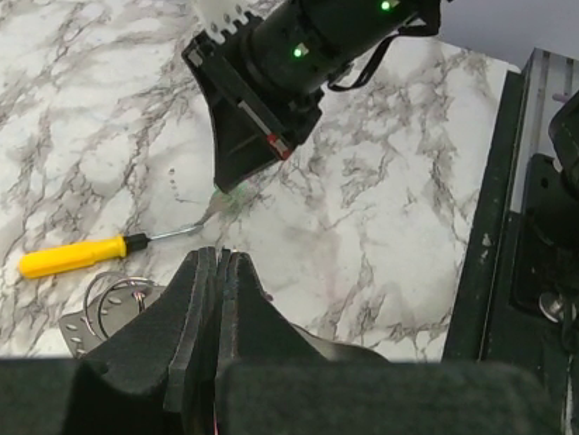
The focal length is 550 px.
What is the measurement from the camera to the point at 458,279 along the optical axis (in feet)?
1.58

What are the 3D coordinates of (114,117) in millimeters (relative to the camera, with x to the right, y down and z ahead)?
(-178, -101, 542)

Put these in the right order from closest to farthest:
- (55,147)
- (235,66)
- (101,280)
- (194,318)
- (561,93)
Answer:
(194,318)
(235,66)
(101,280)
(55,147)
(561,93)

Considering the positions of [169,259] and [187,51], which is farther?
[169,259]

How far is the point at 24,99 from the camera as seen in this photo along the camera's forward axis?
1.771 feet

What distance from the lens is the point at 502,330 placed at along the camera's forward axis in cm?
45.7

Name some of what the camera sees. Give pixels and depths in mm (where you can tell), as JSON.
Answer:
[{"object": "keyring", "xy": [115, 299]}, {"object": "black rail", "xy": [509, 217], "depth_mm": 531}]

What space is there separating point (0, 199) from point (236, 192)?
0.680 feet

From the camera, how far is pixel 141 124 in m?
0.54

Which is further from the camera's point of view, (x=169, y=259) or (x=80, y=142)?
(x=80, y=142)

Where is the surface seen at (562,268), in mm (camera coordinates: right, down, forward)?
(234, 43, 493)

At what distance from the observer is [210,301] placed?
0.343 feet

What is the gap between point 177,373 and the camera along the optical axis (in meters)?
0.07

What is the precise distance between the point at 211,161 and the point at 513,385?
501 millimetres

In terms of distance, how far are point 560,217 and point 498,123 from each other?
6.98 inches

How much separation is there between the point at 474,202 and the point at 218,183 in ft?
0.84

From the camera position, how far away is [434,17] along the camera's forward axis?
0.32 metres

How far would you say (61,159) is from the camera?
1.628 ft
